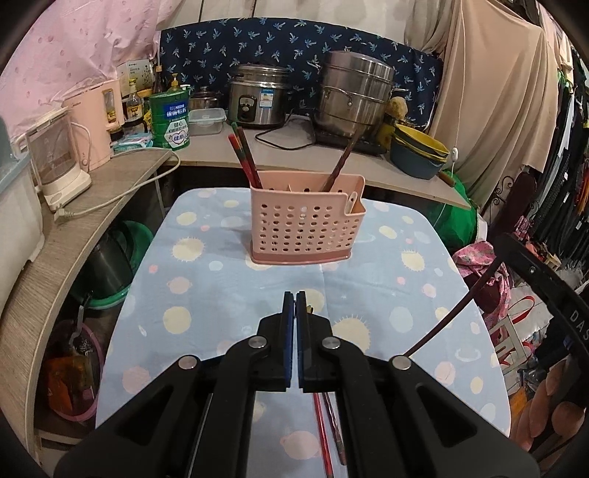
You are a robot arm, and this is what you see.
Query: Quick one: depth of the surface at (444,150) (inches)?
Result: About 27.3 inches.
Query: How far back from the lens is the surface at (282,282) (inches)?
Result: About 14.4 inches.
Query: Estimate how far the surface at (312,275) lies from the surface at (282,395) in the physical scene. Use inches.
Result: About 8.0 inches.
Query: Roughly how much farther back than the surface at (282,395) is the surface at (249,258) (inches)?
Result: About 6.3 inches.
